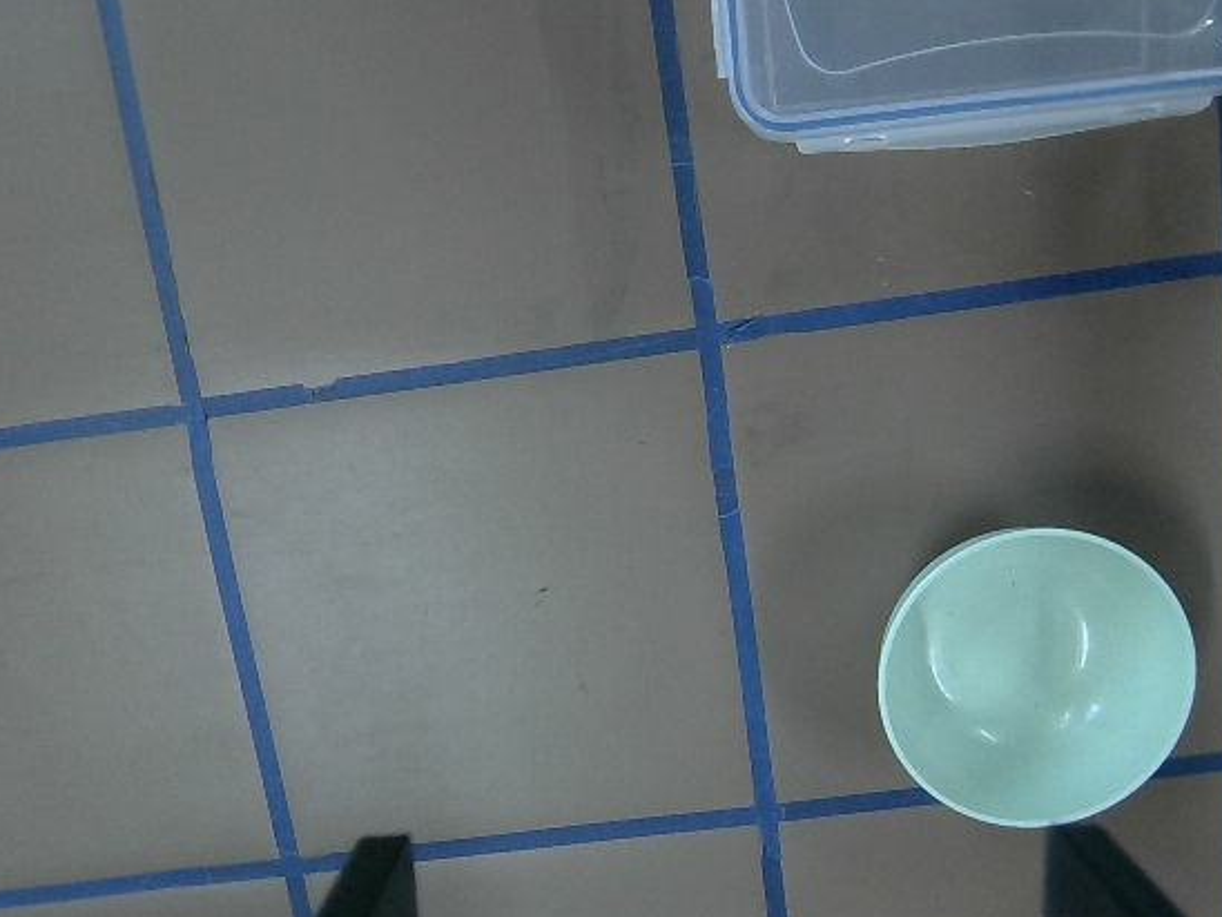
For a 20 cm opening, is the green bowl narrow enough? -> yes
